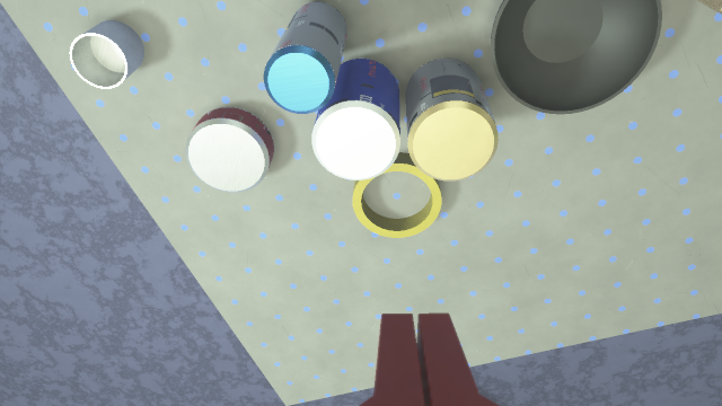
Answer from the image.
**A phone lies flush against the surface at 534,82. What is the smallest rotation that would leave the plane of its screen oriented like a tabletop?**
45°

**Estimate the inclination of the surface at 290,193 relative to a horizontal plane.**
0°

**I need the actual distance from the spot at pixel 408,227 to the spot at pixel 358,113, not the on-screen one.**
20.3 centimetres

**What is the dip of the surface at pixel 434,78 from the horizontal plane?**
90°

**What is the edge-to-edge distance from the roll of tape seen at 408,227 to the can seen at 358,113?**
3.4 centimetres

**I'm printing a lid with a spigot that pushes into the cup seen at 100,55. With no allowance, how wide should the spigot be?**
4.8 centimetres

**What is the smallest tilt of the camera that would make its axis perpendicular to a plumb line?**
57°

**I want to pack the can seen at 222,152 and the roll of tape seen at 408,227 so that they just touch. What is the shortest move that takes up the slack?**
9.1 centimetres

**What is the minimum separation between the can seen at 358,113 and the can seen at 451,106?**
0.6 centimetres

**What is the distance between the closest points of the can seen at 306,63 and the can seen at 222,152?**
8.4 centimetres

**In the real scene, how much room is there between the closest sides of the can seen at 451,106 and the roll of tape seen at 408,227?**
3.7 centimetres

